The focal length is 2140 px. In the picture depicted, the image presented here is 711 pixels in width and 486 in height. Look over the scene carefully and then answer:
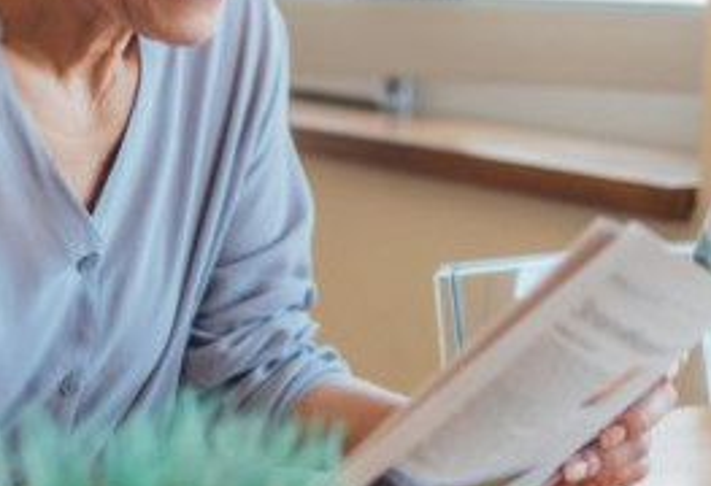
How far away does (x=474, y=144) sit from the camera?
108 inches

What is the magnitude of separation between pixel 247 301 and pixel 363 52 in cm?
137

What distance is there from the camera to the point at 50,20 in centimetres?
146

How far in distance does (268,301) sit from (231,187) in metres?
0.09

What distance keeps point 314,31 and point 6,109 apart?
5.26ft

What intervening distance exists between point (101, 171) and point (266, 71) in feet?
0.59

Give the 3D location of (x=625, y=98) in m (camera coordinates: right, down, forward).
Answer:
(0.35, -0.19, 2.78)

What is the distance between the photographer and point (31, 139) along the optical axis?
141 cm

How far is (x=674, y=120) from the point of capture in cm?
272

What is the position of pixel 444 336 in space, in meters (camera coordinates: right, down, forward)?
(0.07, 0.07, 1.62)

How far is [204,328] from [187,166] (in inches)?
5.1

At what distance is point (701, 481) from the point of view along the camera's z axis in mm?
1409

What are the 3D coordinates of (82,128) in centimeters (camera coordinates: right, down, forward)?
(-19, -8, 150)

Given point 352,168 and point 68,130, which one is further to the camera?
point 352,168

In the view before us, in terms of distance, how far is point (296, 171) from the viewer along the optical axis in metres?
1.66

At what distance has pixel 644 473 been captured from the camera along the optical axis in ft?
4.33

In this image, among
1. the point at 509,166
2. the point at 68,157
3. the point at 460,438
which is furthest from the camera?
the point at 509,166

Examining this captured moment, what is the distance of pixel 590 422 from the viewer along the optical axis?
118cm

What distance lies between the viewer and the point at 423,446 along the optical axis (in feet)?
3.43

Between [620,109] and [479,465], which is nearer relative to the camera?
[479,465]

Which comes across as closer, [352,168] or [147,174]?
[147,174]

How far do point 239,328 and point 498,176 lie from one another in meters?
1.04

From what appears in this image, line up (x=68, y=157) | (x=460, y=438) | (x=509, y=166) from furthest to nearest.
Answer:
1. (x=509, y=166)
2. (x=68, y=157)
3. (x=460, y=438)
